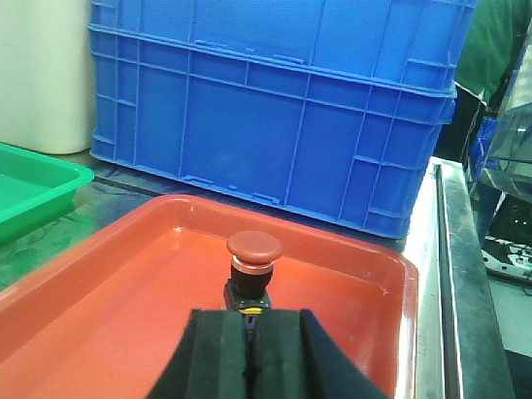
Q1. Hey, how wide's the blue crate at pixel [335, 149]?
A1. 156 millimeters.

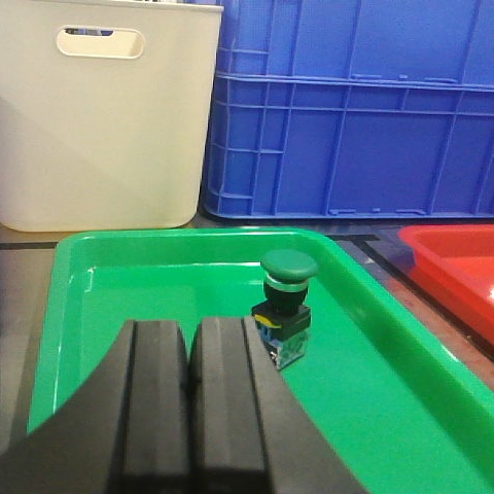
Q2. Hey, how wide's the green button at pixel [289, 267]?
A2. 35 millimeters.

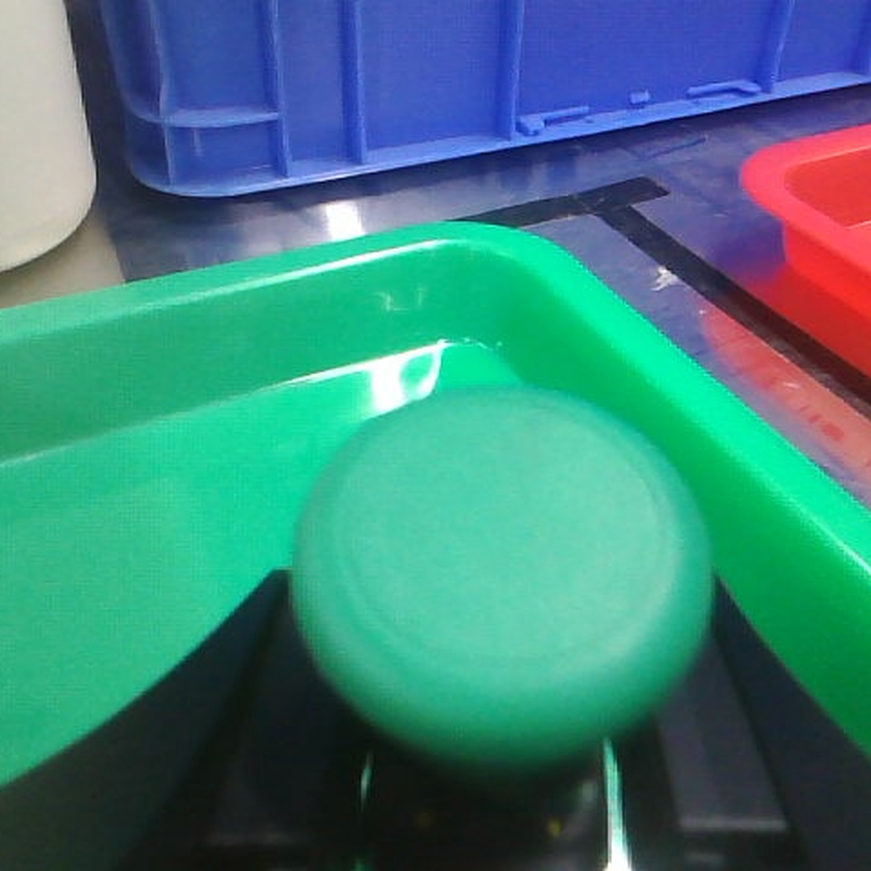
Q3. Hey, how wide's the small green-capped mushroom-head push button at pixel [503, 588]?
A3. 36 millimeters.

